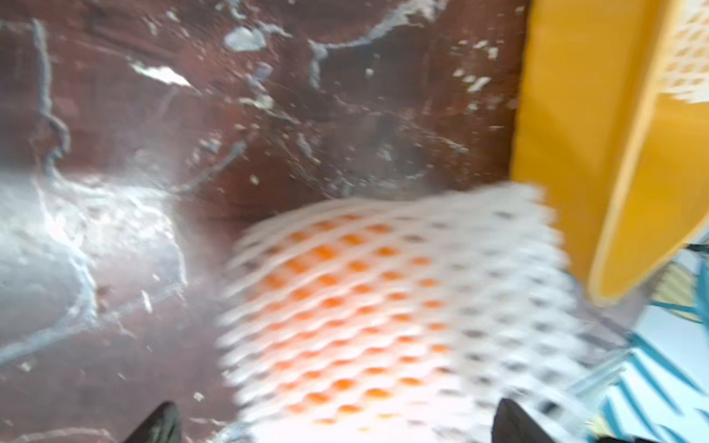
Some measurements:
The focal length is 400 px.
I'm trying to figure out if the spot at column 222, row 154 or the spot at column 678, row 273 is closer to the camera. Which?
1) the spot at column 678, row 273
2) the spot at column 222, row 154
2
Measure how far the spot at column 117, row 223 and the netted orange at column 383, row 322 are from each other.
1) 43 millimeters
2) 92 millimeters
3) 21 millimeters
2
I'd like the distance from the camera to the netted orange at column 383, row 322.
1) 78 millimeters
2) 52 millimeters
3) 116 millimeters
4) 35 millimeters
3
What's the z-distance of the spot at column 297, row 440 from the camera?
1) 124 millimeters
2) 188 millimeters
1
